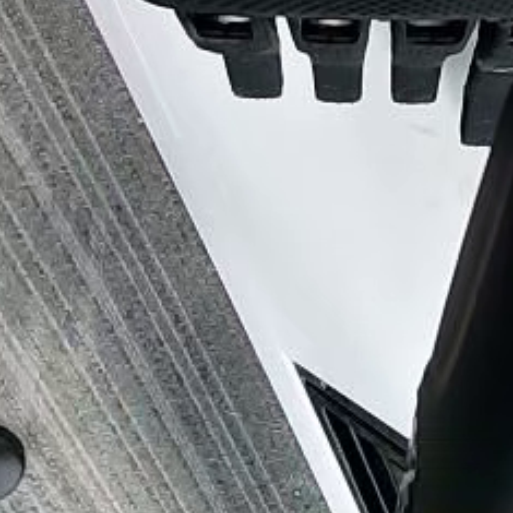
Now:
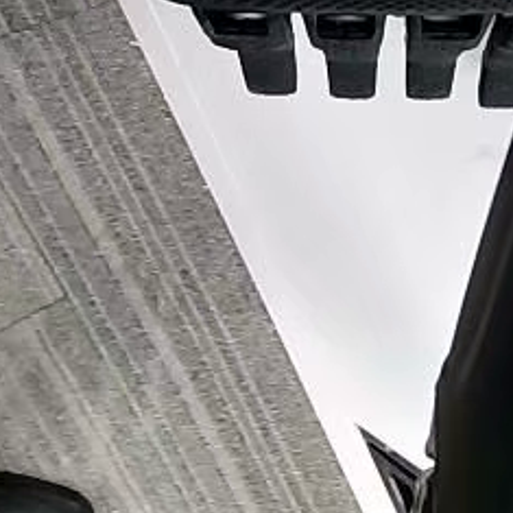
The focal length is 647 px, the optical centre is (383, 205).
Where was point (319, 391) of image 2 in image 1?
[259, 332]
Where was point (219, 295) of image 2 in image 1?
[155, 233]
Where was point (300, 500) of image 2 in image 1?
[239, 442]
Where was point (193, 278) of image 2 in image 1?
[127, 214]
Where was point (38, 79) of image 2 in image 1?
out of view
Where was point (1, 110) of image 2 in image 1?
out of view
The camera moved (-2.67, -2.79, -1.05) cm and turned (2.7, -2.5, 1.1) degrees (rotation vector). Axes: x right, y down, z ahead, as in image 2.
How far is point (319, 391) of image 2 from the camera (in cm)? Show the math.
Same point in image 1: (259, 332)
Lens distortion: small
Corrected for the turn = (259, 332) rotated by (-2.7, 2.5, -1.1) degrees = (290, 365)
Parallax in x = 290 - 319 = -29 px
Pixels from centre = 290 - 383 = -93 px
Depth = (focal length * move right - pixels from centre * move ahead) / parallax = (647 * (-2.67) - (-93) * (-1.05)) / (-29) = (-1727.49 - 97.65) / (-29) = -1825.14 / (-29) = 62.9 cm
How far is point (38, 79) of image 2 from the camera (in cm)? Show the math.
Same point in image 1: out of view, so can't triangulate
Estimated depth ~ 53.4 cm
